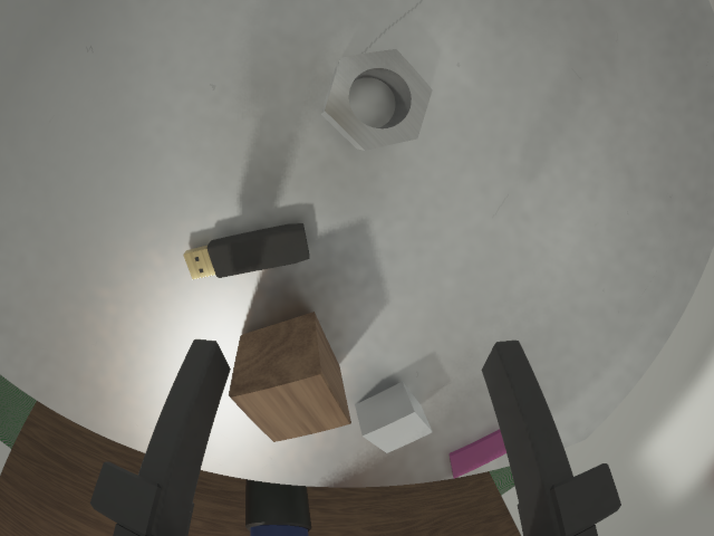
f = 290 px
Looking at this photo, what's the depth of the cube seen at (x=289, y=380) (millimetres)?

96

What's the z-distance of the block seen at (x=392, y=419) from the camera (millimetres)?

147

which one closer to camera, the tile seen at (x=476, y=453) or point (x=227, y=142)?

point (x=227, y=142)

